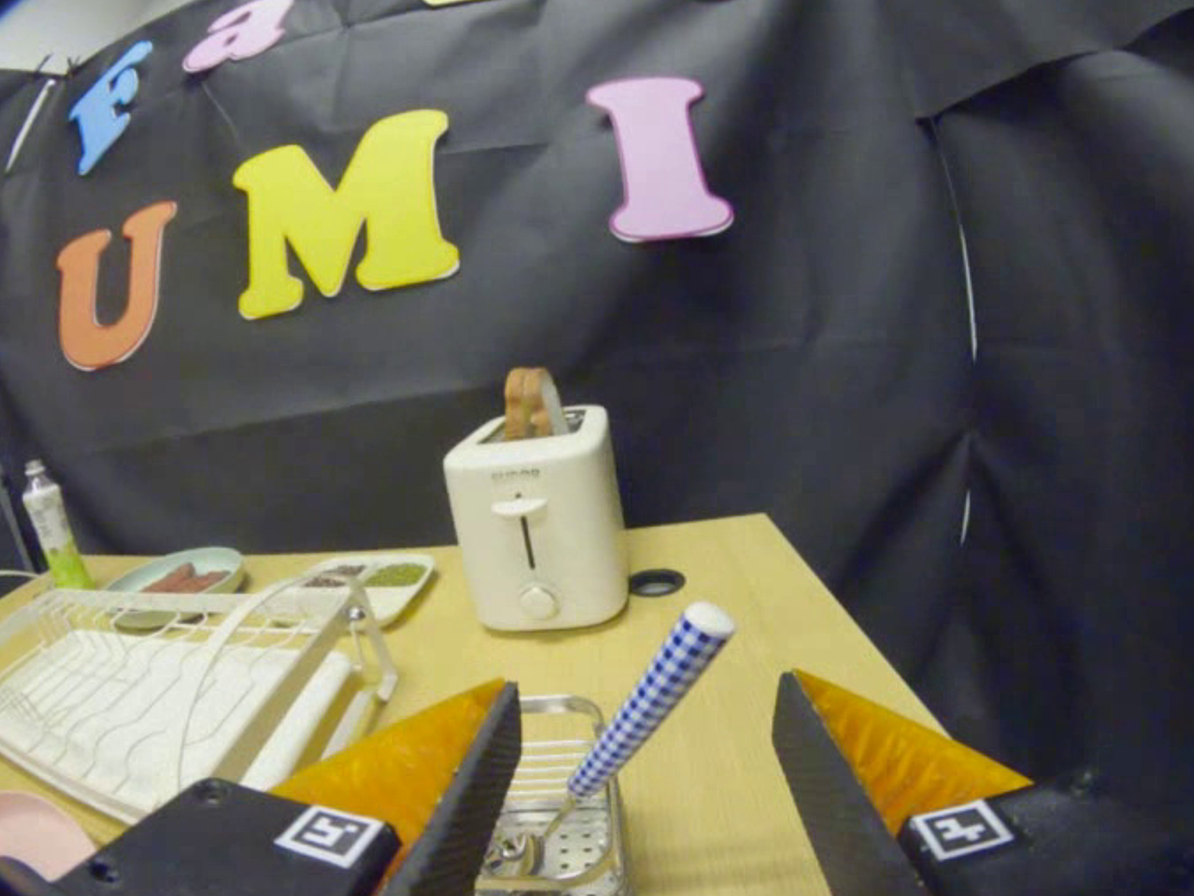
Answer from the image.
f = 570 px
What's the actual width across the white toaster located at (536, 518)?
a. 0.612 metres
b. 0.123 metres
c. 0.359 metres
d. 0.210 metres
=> b
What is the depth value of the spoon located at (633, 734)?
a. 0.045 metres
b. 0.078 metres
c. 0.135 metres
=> c
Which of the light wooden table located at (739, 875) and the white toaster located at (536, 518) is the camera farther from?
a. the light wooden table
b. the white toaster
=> b
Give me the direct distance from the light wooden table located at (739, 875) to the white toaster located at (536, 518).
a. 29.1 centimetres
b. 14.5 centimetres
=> a
